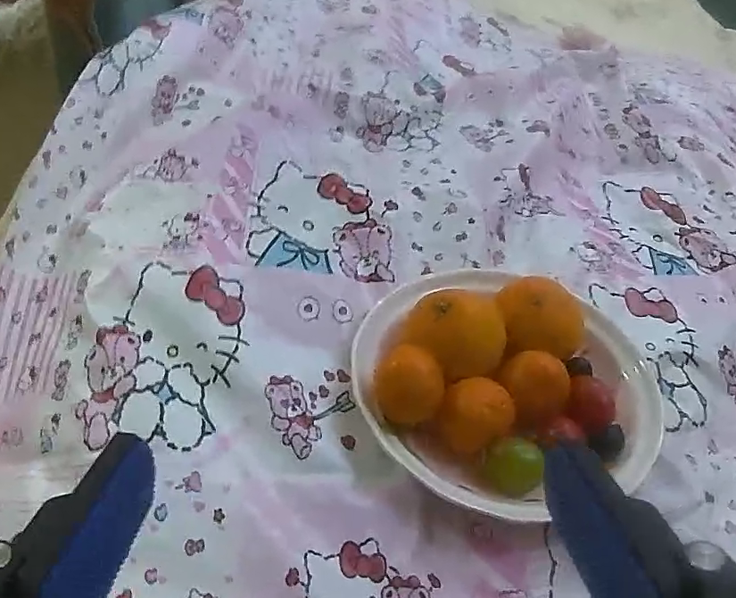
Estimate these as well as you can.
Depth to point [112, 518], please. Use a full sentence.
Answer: Seen from the camera, point [112, 518] lies at a depth of 8.5cm.
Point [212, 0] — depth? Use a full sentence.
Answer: Relative to the camera, point [212, 0] sits at a depth of 55.2cm.
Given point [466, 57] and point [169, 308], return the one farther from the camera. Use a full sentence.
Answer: Checking point [466, 57] against point [169, 308], the farther from the camera turns out to be point [466, 57].
